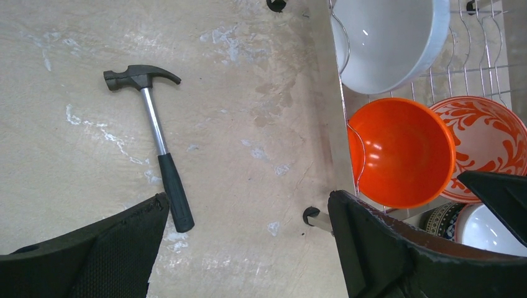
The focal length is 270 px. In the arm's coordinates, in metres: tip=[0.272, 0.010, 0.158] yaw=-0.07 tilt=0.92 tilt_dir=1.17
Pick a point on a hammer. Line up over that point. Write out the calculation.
Hammer: pixel (136, 77)
Going straight down, the gripper lands at: (204, 177)
Offset right in the image ≈ -0.066 m
Offset up in the image ≈ 0.094 m
Image right, in the arm's axes = (cos(yaw), sin(yaw)) = (cos(-0.07), sin(-0.07)) = (0.998, -0.070)
Image up, in the arm's axes = (-sin(yaw), cos(yaw)) = (0.070, 0.998)
Move = offset right * image right + offset up * image up = -0.066 * (0.998, -0.070) + 0.094 * (0.070, 0.998) = (-0.059, 0.098) m
Target = tip + move = (0.272, 0.010) + (-0.059, 0.098) = (0.213, 0.108) m
Distance to move = sqrt((-0.059)^2 + 0.098^2) = 0.114 m
Lined up to begin with (within 0.02 m)? 0.114 >= 0.02, so no
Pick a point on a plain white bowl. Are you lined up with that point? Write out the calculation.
Plain white bowl: pixel (396, 28)
Going straight down, the gripper lands at: (204, 177)
Offset right in the image ≈ 0.153 m
Offset up in the image ≈ 0.142 m
Image right, in the arm's axes = (cos(yaw), sin(yaw)) = (cos(-0.07), sin(-0.07)) = (0.998, -0.070)
Image up, in the arm's axes = (-sin(yaw), cos(yaw)) = (0.070, 0.998)
Move = offset right * image right + offset up * image up = 0.153 * (0.998, -0.070) + 0.142 * (0.070, 0.998) = (0.163, 0.131) m
Target = tip + move = (0.272, 0.010) + (0.163, 0.131) = (0.435, 0.141) m
Distance to move = sqrt(0.163^2 + 0.131^2) = 0.209 m
Lined up (within 0.02 m)? 0.209 >= 0.02, so no
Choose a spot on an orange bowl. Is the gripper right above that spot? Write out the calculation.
Orange bowl: pixel (405, 135)
Going straight down, the gripper lands at: (204, 177)
Offset right in the image ≈ 0.189 m
Offset up in the image ≈ 0.046 m
Image right, in the arm's axes = (cos(yaw), sin(yaw)) = (cos(-0.07), sin(-0.07)) = (0.998, -0.070)
Image up, in the arm's axes = (-sin(yaw), cos(yaw)) = (0.070, 0.998)
Move = offset right * image right + offset up * image up = 0.189 * (0.998, -0.070) + 0.046 * (0.070, 0.998) = (0.192, 0.033) m
Target = tip + move = (0.272, 0.010) + (0.192, 0.033) = (0.464, 0.043) m
Distance to move = sqrt(0.192^2 + 0.033^2) = 0.195 m
Lined up (within 0.02 m)? 0.195 >= 0.02, so no
